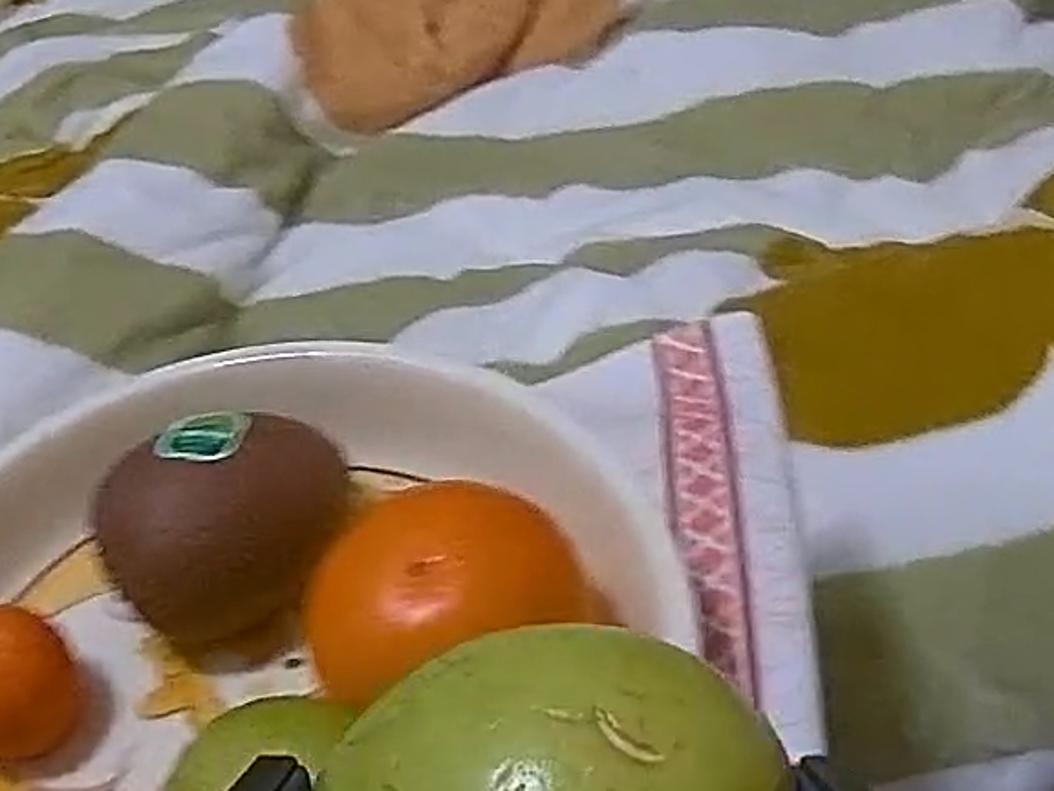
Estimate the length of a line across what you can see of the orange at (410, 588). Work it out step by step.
Physical size ≈ 5.7 cm
Endpoints: (303, 626), (566, 535)
Apparent size = √((566 - 303)² + (626 - 535)²) = 278 px
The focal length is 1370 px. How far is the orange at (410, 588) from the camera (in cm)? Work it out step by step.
Depth = focal length · physical size / apparent size = 1370 · 5.7 / 278 = 28.1 cm
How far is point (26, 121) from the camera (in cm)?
86.4
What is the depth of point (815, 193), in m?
0.70
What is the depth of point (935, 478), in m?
0.46
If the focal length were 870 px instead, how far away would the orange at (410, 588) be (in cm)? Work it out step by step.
Depth = focal length · physical size / apparent size = 870 · 5.7 / 278 = 17.8 cm
